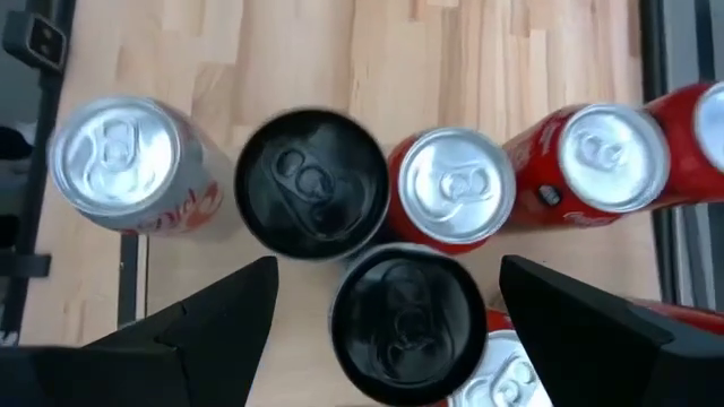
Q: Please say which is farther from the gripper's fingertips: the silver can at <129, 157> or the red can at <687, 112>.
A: red can
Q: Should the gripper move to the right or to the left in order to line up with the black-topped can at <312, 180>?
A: left
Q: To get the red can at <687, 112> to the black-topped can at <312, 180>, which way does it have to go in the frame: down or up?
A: down
